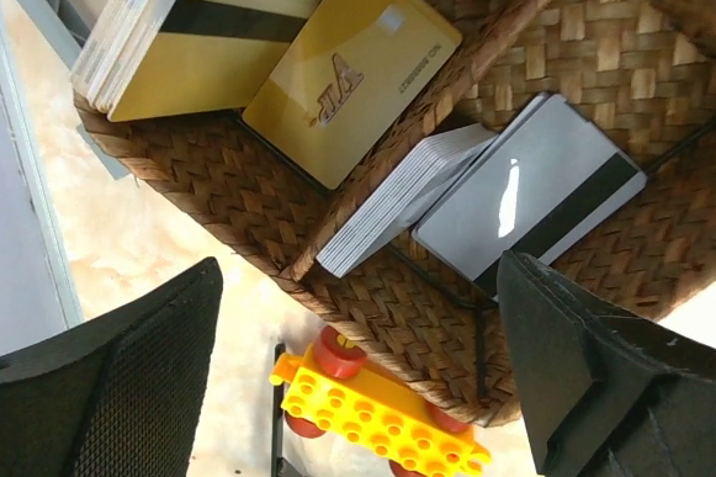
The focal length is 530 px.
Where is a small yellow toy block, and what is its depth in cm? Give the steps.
Position in the image: (367, 408)
Opposite edges: (277, 363), (489, 463)
Size in the image = √((489 − 277)² + (463 − 363)²) = 234 px
Real size ≈ 11.9 cm
Distance = focal length × real size ÷ size in the image = 530 × 11.9 ÷ 234 = 27.0 cm
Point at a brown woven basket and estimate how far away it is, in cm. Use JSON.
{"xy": [629, 6], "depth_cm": 19.6}
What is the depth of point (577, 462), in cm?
9.5
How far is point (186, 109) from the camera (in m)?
0.194
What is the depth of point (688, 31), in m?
0.185
